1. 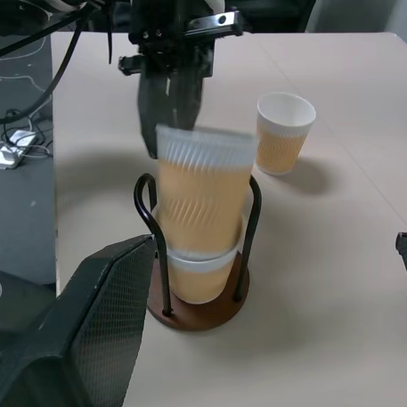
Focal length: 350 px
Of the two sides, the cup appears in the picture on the right.
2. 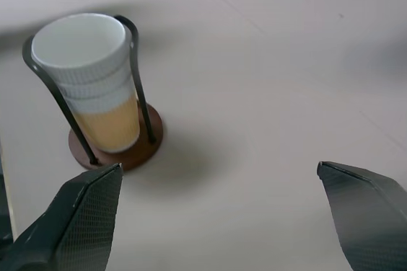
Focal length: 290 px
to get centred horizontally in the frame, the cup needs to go right.
